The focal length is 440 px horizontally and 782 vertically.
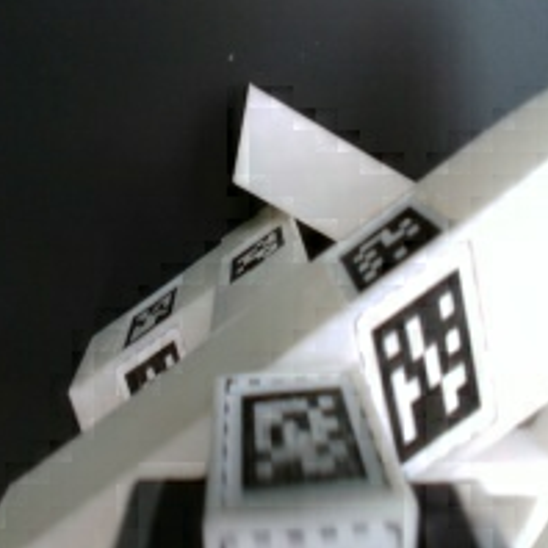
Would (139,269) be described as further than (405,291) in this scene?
Yes

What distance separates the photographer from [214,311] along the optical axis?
0.129 metres

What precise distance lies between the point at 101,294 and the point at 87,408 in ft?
0.108

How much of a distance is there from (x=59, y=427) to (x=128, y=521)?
0.140 metres

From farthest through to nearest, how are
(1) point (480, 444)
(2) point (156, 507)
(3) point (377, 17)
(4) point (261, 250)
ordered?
(3) point (377, 17), (4) point (261, 250), (1) point (480, 444), (2) point (156, 507)

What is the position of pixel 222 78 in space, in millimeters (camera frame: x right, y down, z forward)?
(-20, -44, 174)

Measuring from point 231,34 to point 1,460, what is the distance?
14.4cm

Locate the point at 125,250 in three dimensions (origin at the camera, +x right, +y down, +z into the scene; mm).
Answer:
(-61, -5, 182)

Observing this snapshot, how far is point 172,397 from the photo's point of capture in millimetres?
104

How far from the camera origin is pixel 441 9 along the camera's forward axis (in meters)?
0.177

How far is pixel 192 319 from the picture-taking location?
0.157 metres

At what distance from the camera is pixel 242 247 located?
0.541ft

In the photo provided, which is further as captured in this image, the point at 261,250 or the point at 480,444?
the point at 261,250

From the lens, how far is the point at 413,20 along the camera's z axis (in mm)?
176

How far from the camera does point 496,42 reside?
0.180 m

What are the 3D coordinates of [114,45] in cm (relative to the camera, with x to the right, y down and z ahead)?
(-6.2, -5.0, 17.1)

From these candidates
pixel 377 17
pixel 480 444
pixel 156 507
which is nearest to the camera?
pixel 156 507

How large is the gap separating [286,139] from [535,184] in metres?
0.079

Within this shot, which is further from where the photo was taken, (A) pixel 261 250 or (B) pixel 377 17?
(B) pixel 377 17

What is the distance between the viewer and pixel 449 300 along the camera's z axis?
91mm

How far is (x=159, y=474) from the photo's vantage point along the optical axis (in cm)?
8.7

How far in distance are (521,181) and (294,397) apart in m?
0.054

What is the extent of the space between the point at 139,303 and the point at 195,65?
0.060 metres
